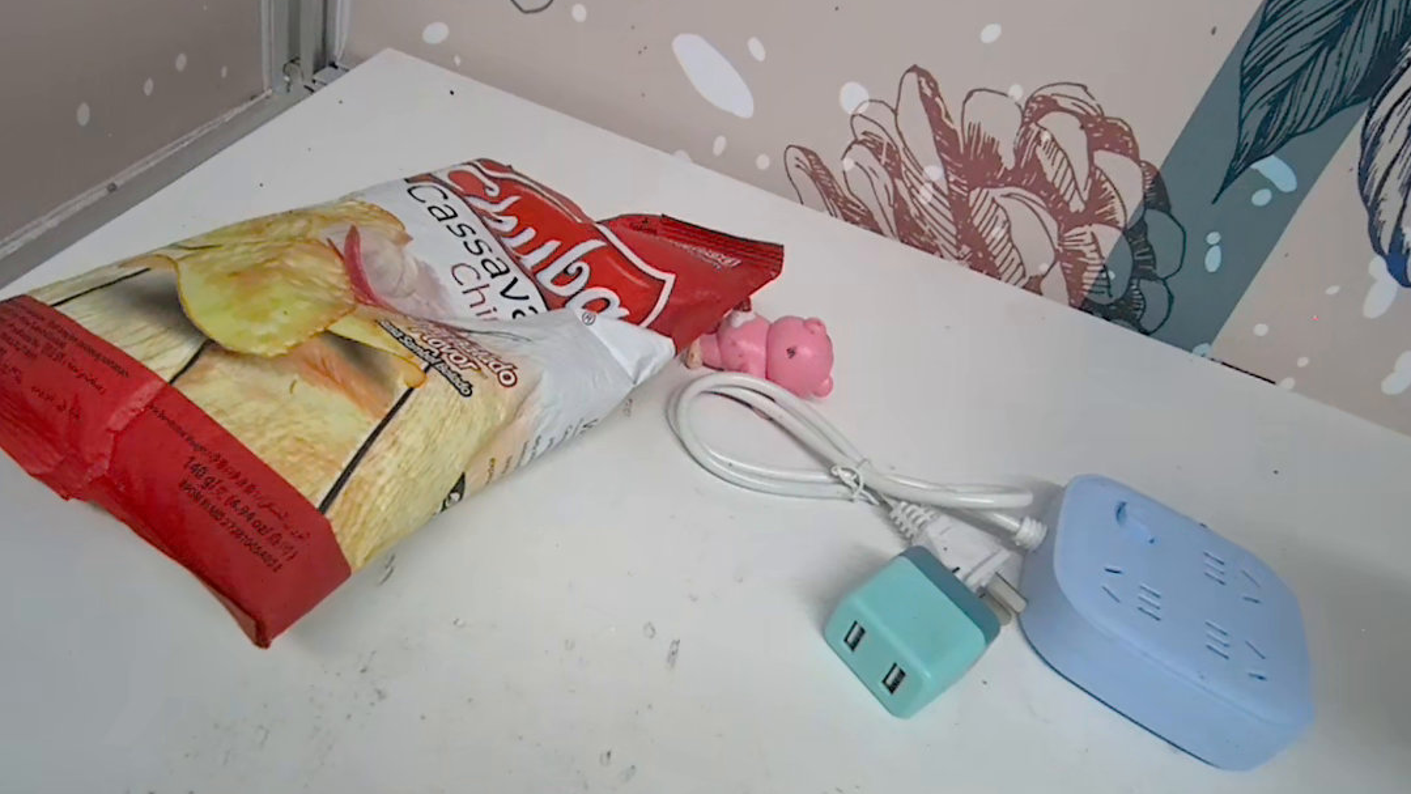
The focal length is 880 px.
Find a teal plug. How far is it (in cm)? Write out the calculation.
Position in the image: (910, 628)
Opposite edges: (860, 680), (959, 581)
Size in the image = sqrt((959 - 860)^2 + (680 - 581)^2) = 140 px
Physical size ≈ 4.9 cm
Distance from the camera = focal length * physical size / size in the image = 880 * 4.9 / 140 = 30.8 cm
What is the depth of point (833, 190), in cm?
59.4
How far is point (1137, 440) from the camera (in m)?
0.473
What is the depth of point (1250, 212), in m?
0.546
